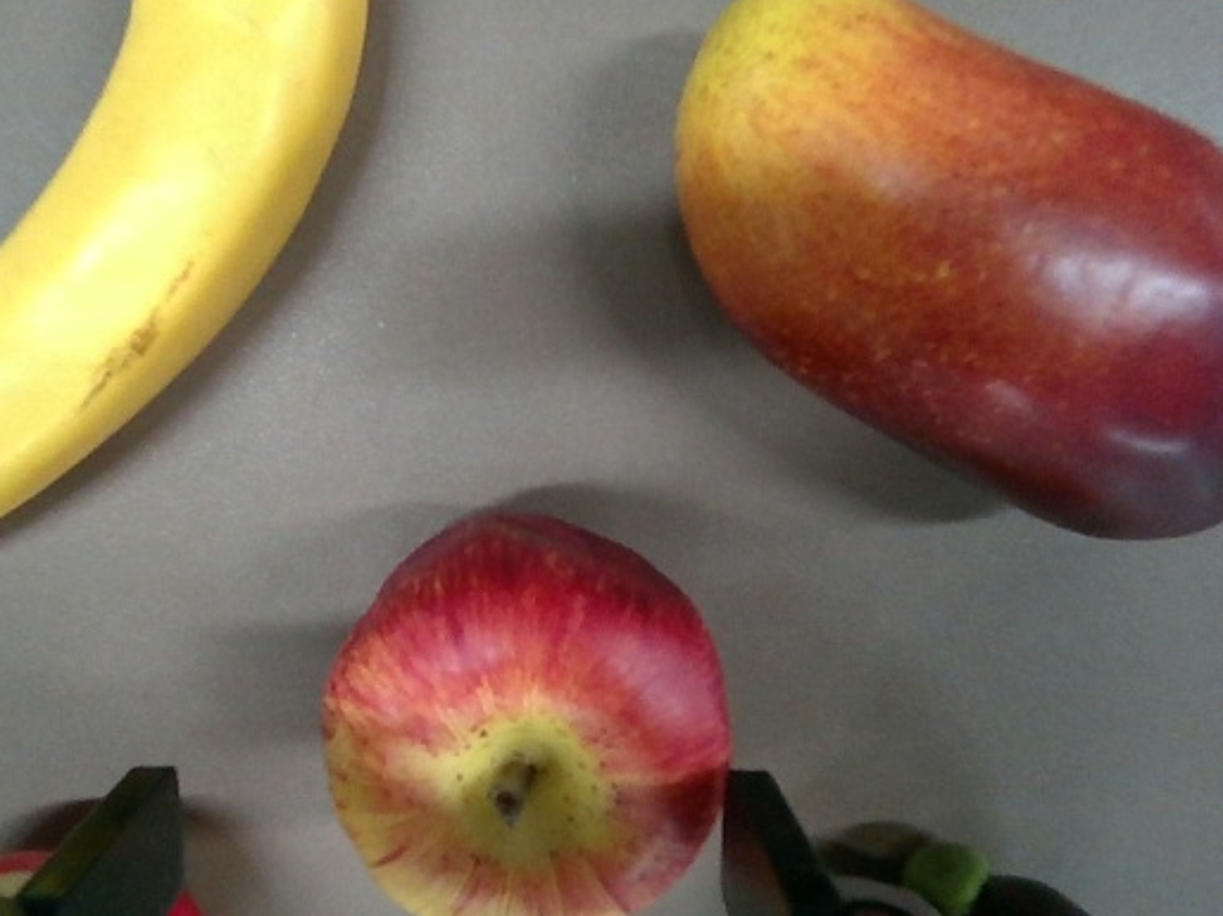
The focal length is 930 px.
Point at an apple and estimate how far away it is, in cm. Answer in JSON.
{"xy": [527, 722], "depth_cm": 13.9}
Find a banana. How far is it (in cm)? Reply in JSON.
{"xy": [101, 296], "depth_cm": 15.6}
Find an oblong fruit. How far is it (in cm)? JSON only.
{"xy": [979, 251], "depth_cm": 13.4}
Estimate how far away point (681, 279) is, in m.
0.189
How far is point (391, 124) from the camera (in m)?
0.185
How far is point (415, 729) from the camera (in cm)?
14.1
